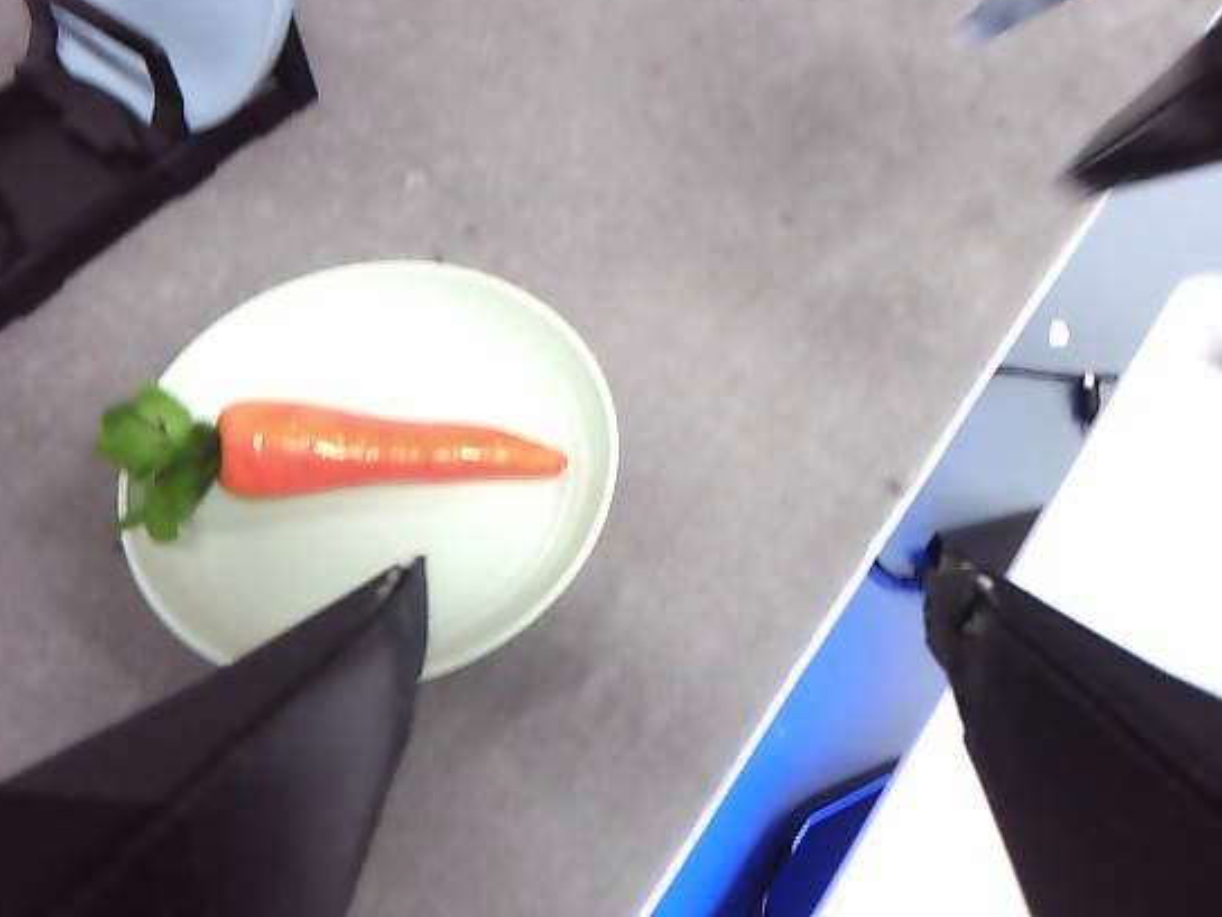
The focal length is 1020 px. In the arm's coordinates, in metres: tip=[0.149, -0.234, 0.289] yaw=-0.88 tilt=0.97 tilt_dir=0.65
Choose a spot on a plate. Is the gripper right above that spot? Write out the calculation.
Plate: pixel (498, 516)
Spot straight below the gripper: (643, 915)
Error right in the picture ≈ -0.065 m
Error up in the picture ≈ 0.150 m
Picture right, in the arm's axes = (cos(yaw), sin(yaw)) = (cos(-0.88), sin(-0.88)) = (0.637, -0.771)
Picture up, in the arm's axes = (-sin(yaw), cos(yaw)) = (0.771, 0.637)
Move = error right × picture right + error up × picture up = -0.065 × (0.637, -0.771) + 0.150 × (0.771, 0.637) = (0.074, 0.146) m
Goal = tip + move = (0.149, -0.234) + (0.074, 0.146) = (0.223, -0.088) m
Distance to move = √(0.074² + 0.146²) = 0.164 m
Lined up (within 0.02 m)? 0.164 ≥ 0.02, so no
